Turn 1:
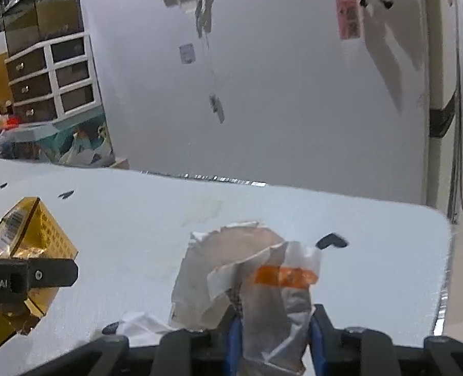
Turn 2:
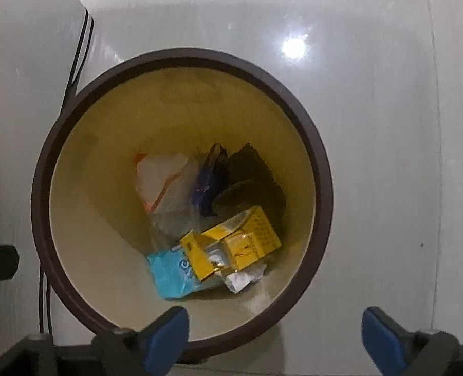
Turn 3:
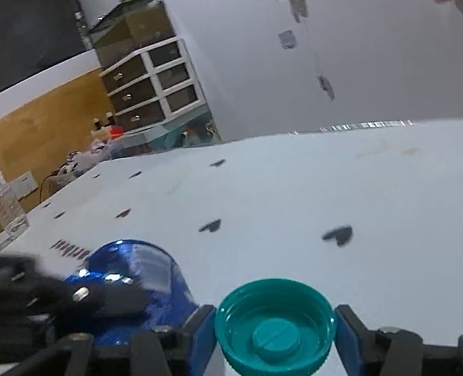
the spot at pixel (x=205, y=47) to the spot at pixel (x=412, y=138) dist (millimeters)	1130
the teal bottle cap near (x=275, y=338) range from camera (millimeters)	122
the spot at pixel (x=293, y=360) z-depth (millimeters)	119
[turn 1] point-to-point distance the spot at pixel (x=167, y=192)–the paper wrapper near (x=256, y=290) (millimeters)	388
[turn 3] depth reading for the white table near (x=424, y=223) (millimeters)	267
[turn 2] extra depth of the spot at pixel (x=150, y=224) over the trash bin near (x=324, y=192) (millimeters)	229
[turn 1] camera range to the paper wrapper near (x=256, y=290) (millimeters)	119
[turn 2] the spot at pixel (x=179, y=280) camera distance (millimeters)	444
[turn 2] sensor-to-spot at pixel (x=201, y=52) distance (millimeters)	312
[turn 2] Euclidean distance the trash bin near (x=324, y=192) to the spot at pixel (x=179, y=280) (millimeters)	231
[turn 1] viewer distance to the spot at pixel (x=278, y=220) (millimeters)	377
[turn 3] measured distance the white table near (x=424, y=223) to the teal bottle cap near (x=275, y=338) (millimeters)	199
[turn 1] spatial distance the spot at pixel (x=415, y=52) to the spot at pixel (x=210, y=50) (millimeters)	566
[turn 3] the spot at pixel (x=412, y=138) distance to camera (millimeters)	414
